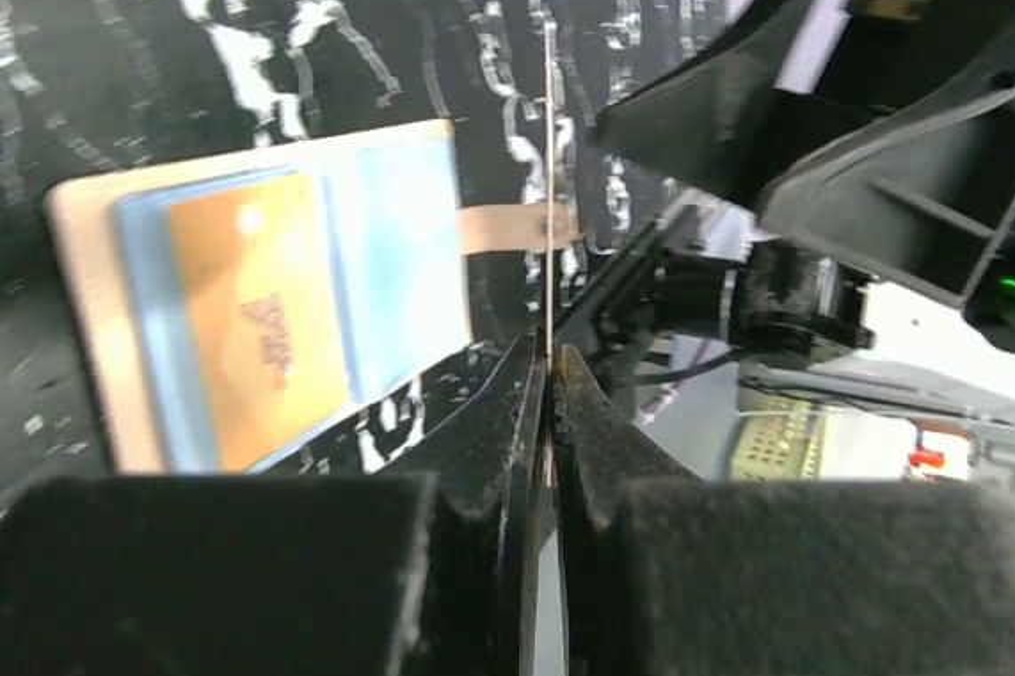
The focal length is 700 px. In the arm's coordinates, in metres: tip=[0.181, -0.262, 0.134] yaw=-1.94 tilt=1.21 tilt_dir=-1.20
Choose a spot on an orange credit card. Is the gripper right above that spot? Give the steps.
Orange credit card: at (251, 244)
Where the gripper would land: (211, 297)
Error right in the image ≈ 0.015 m
Error up in the image ≈ 0.013 m
Image right, in the arm's axes = (cos(yaw), sin(yaw)) = (cos(-1.94), sin(-1.94)) = (-0.361, -0.933)
Image up, in the arm's axes = (-sin(yaw), cos(yaw)) = (0.933, -0.361)
Move = error right × image right + error up × image up = 0.015 × (-0.361, -0.933) + 0.013 × (0.933, -0.361) = (0.007, -0.019) m
Goal = tip + move = (0.181, -0.262) + (0.007, -0.019) = (0.188, -0.281) m
Length of the move = √(0.007² + (-0.019)²) = 0.02025 m
Lined up (within 0.02 m)? 0.02025 ≥ 0.02, so no
